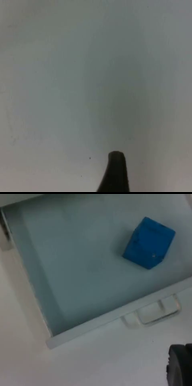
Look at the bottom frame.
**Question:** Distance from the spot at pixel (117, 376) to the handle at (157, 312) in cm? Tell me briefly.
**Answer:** I get 11.3 cm.

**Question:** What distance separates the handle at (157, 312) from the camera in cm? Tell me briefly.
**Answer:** Roughly 38.1 cm from the viewpoint.

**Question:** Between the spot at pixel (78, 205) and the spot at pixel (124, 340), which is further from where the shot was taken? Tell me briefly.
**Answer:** The spot at pixel (78, 205), I'd say.

